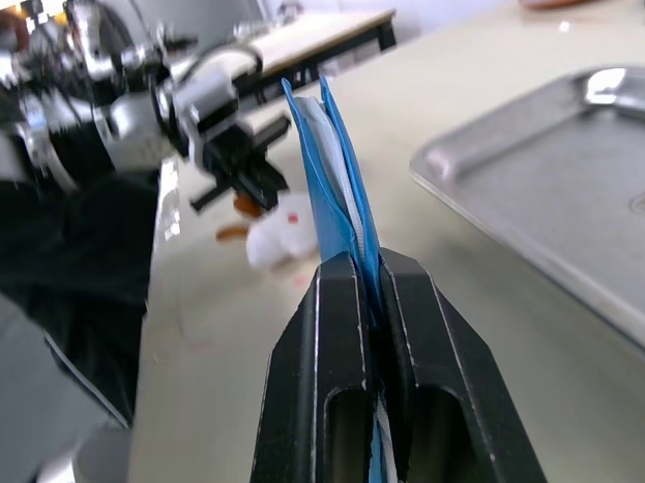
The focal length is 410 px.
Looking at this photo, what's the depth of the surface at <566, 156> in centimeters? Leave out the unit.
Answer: 30.2
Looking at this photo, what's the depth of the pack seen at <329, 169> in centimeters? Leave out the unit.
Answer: 10.9
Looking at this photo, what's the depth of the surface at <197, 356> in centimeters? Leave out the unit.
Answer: 26.4
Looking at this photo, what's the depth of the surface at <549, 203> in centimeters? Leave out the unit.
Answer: 26.4
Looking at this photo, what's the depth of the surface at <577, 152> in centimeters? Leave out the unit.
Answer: 30.1
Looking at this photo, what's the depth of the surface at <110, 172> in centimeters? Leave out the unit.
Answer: 40.0
